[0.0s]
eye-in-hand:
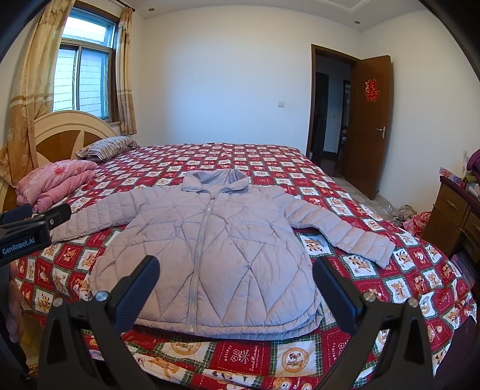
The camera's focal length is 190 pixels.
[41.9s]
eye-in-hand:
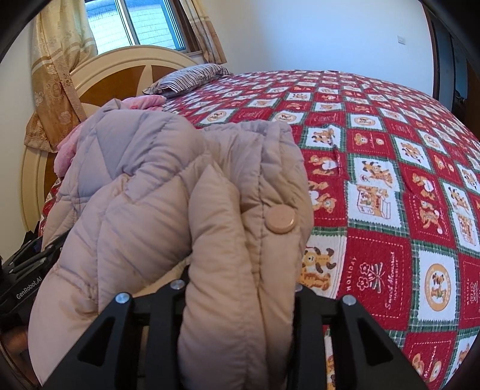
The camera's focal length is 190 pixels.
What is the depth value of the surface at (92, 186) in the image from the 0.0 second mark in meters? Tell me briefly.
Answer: 0.81 metres or so.
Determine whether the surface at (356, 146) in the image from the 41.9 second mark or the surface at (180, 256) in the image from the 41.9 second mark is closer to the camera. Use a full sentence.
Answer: That's the surface at (180, 256) in the image from the 41.9 second mark.
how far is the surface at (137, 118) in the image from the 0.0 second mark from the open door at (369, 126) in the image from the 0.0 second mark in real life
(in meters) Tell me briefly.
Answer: Around 3.23 metres.
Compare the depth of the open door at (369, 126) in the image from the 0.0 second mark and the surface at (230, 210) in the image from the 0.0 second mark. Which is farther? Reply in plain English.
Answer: The open door at (369, 126) in the image from the 0.0 second mark.
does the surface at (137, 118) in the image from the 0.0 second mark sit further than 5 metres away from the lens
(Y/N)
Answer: N.
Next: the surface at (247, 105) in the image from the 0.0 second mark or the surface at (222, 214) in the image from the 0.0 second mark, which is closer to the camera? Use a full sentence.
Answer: The surface at (222, 214) in the image from the 0.0 second mark is closer to the camera.
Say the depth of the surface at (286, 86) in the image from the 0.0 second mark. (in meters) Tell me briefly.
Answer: It's roughly 2.07 metres from the lens.
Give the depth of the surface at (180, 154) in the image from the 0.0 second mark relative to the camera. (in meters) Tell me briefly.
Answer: Somewhere near 1.29 metres.
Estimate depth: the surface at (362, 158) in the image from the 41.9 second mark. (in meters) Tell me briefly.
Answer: Around 0.23 metres.
